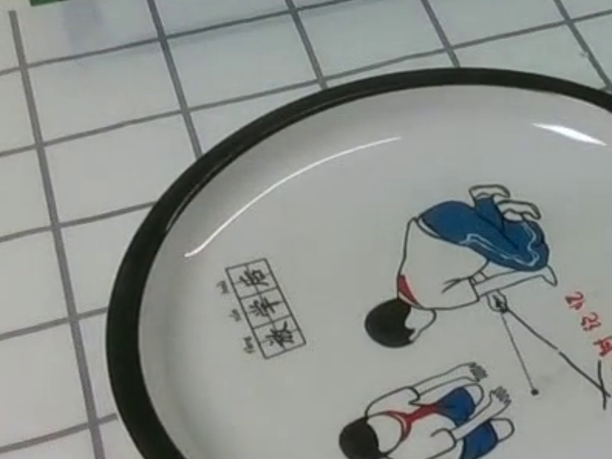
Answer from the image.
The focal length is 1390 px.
How far away from the viewer does the surface at (357,190) sit in centimeters? It's roughly 44.6cm from the lens.
Tell me the distance between the surface at (305,248) and the surface at (357,190). I need it in centimeters. Approximately 2.7cm.
Looking at this photo, what's the depth of the surface at (147,379) in centimeters? About 38.7cm from the camera.
Is it more than 23cm from the camera to the surface at (150,34)? Write 1 for yes and 0 for no. 1
distance camera the surface at (212,410)
I need it in centimeters. I'd estimate 39.4cm.
Which has more distance from the camera: the surface at (124,67) or the surface at (246,455)? The surface at (124,67), by depth.
Depth of the surface at (305,248) from the viewer in centimeters? 43.3cm.
How distant is the surface at (124,67) from the surface at (212,410) in centimeters? Roughly 16.2cm.
